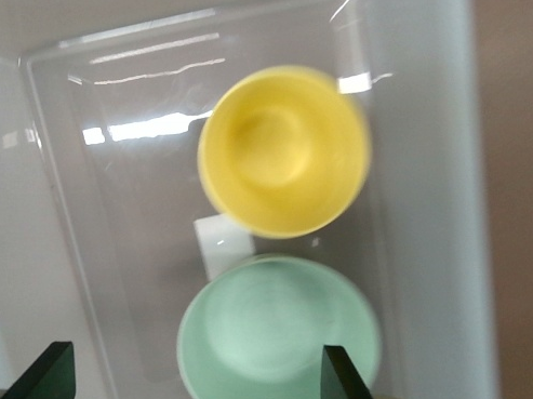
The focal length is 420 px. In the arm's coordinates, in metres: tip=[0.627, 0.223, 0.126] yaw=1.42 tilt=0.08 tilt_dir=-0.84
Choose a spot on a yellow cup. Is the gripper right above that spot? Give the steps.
Yellow cup: pixel (285, 150)
Where the gripper would land: (220, 271)
Offset right in the image ~ 0.044 m
Offset up in the image ~ 0.083 m
Image right, in the arm's axes = (cos(yaw), sin(yaw)) = (cos(1.42), sin(1.42)) = (0.150, 0.989)
Image up, in the arm's axes = (-sin(yaw), cos(yaw)) = (-0.989, 0.150)
Move = offset right * image right + offset up * image up = 0.044 * (0.150, 0.989) + 0.083 * (-0.989, 0.150) = (-0.075, 0.056) m
New position = tip + move = (0.627, 0.223) + (-0.075, 0.056) = (0.552, 0.279) m
Length of the move = sqrt((-0.075)**2 + 0.056**2) = 0.094 m
Lined up (within 0.02 m)? 0.094 >= 0.02, so no
